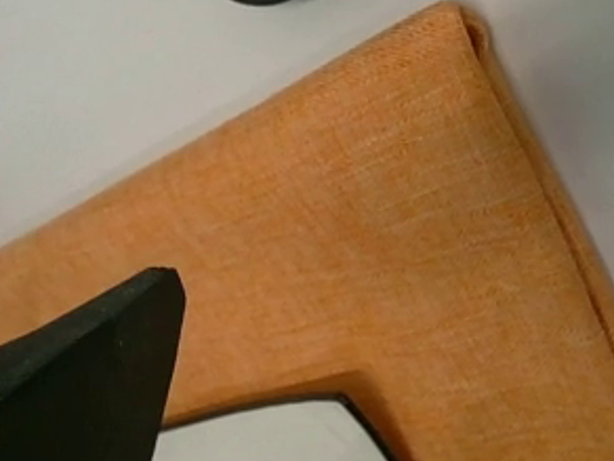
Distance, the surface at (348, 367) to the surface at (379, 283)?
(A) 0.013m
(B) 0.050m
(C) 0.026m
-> (B) 0.050m
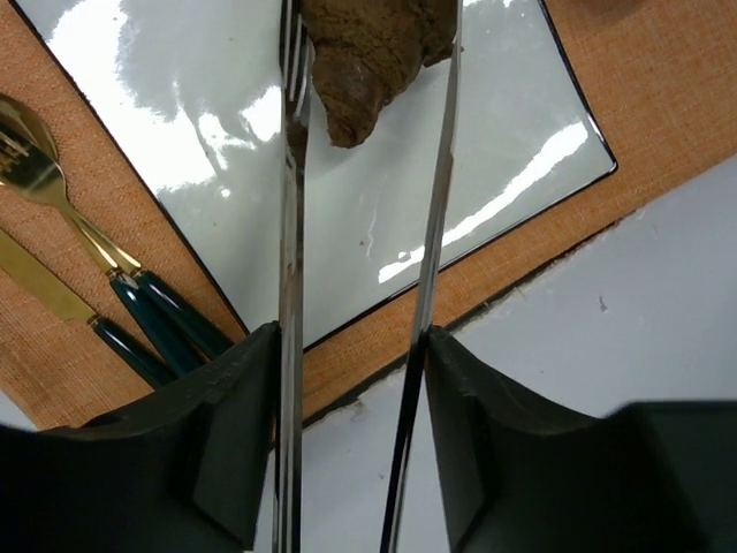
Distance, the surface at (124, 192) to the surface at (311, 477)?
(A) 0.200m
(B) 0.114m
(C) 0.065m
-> (A) 0.200m
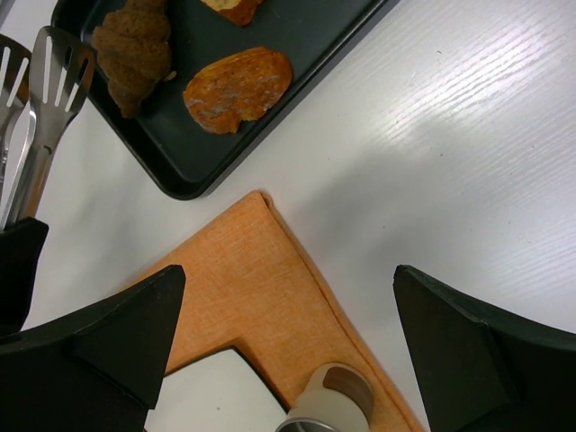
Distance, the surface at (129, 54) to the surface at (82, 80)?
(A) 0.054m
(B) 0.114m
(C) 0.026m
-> (A) 0.054m
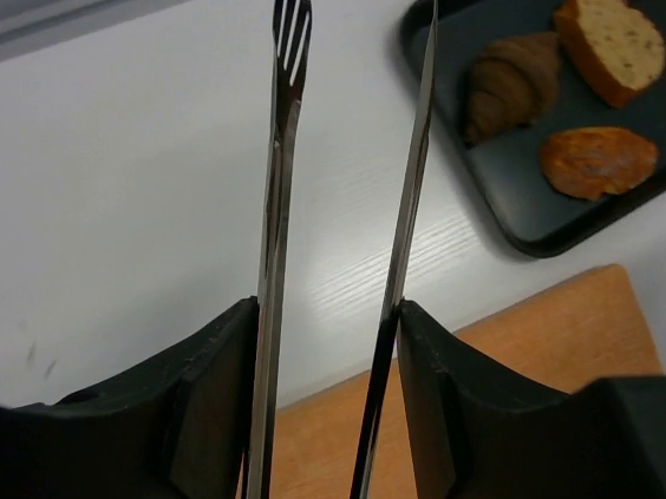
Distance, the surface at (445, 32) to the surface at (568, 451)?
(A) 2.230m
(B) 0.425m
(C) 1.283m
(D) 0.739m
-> (B) 0.425m
